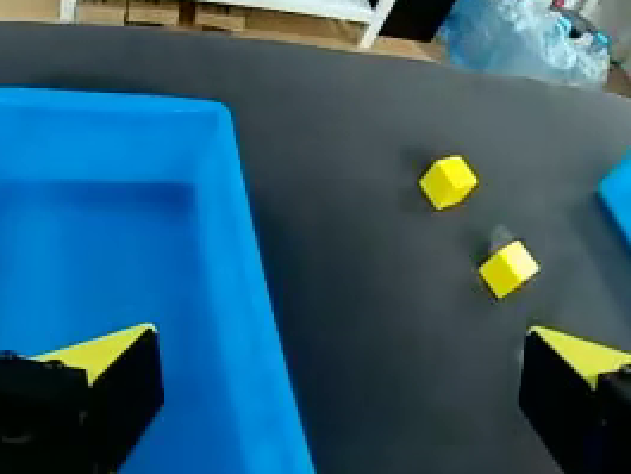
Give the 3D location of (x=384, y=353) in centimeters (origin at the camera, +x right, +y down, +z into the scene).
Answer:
(4.4, 7.8, 32.3)

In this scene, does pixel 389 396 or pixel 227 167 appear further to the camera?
pixel 389 396

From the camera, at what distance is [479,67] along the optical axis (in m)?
1.895

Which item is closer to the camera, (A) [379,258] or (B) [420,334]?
(B) [420,334]

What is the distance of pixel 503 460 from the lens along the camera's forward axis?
11.97 inches

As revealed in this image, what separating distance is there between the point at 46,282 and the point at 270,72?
0.271 meters

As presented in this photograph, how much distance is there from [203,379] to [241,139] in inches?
7.43

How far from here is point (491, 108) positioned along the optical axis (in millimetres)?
537

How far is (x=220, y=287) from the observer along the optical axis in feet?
0.913

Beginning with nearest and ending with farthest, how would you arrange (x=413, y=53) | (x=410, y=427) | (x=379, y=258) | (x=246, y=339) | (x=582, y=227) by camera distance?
(x=246, y=339) < (x=410, y=427) < (x=379, y=258) < (x=582, y=227) < (x=413, y=53)

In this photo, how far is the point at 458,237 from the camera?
0.404 m

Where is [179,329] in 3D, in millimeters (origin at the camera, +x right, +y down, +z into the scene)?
(-78, 55, 281)

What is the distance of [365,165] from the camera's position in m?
0.411

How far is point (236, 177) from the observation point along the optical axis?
0.264 metres

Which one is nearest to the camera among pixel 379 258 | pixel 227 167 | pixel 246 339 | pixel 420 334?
pixel 246 339

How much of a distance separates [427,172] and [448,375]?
0.171 metres

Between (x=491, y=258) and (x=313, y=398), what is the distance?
184 millimetres

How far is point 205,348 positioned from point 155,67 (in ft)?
0.779

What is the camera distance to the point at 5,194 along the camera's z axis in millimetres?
276

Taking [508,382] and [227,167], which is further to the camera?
[508,382]

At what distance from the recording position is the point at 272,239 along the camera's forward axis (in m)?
0.340

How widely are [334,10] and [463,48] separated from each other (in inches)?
24.49

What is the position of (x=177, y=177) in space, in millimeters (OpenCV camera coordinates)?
(-92, -38, 323)
